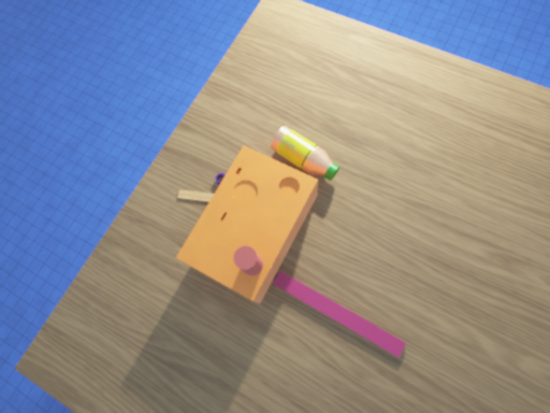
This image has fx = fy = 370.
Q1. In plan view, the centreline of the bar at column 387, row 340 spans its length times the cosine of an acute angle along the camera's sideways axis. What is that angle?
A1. About 30 deg

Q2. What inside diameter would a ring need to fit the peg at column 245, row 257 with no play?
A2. About 32 mm

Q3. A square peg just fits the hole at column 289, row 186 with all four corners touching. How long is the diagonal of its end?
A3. About 34 mm

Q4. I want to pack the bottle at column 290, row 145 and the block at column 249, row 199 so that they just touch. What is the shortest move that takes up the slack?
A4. About 24 mm

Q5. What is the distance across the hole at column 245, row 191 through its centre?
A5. About 42 mm

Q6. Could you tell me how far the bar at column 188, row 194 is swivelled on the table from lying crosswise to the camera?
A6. About 9 deg

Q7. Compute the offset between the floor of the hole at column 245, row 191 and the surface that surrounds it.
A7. About 3 mm

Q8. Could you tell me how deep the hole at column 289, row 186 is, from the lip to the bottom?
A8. About 7 mm

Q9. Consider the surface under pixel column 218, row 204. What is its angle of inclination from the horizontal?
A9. About 0 deg

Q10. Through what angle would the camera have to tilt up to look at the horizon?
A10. About 72 deg

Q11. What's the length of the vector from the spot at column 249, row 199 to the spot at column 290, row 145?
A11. About 129 mm

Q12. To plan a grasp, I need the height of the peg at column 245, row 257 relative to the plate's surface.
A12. About 68 mm

